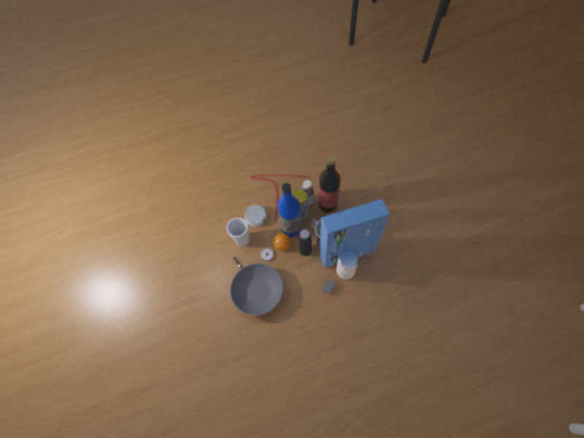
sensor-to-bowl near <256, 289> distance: 4.2 feet
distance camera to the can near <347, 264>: 3.8 feet
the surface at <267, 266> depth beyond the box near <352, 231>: 0.6 feet
